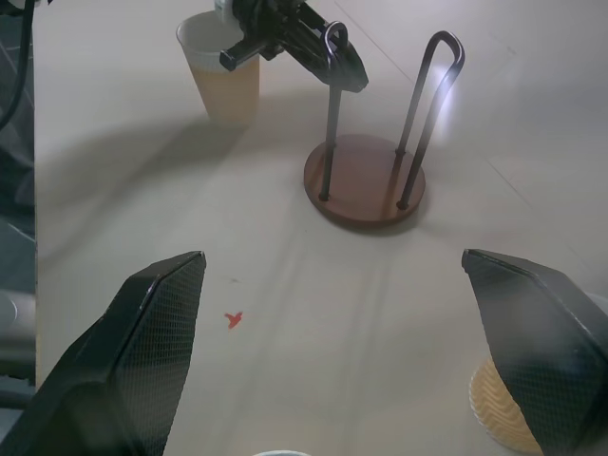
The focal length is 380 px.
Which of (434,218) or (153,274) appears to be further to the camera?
(434,218)

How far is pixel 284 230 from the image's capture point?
305 mm

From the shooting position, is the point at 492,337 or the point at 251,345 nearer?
the point at 492,337

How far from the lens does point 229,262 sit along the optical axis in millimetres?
287

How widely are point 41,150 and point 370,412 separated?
365 mm

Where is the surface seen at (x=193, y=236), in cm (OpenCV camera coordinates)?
(-8.3, 0.5, 30.0)

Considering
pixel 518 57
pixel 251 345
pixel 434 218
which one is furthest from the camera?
pixel 518 57

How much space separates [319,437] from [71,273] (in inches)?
8.38

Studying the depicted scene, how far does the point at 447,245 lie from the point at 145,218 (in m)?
0.246

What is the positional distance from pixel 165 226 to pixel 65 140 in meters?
0.155

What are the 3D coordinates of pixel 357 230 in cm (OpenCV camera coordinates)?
(4.8, 0.1, 30.6)

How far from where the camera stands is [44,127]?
1.218 feet

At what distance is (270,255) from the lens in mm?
291

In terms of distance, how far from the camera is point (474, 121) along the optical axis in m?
0.383

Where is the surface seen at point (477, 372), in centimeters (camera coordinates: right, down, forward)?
(11.6, 9.3, 24.2)

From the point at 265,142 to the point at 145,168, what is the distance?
113 mm

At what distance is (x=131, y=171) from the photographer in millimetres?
341

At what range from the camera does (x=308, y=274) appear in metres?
0.282

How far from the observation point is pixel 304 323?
26.1cm

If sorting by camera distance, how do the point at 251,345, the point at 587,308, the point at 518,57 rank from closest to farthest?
the point at 587,308 → the point at 251,345 → the point at 518,57

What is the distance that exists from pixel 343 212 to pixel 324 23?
14.2cm

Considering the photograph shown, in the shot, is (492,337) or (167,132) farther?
(167,132)

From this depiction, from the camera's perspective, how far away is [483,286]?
9.2cm
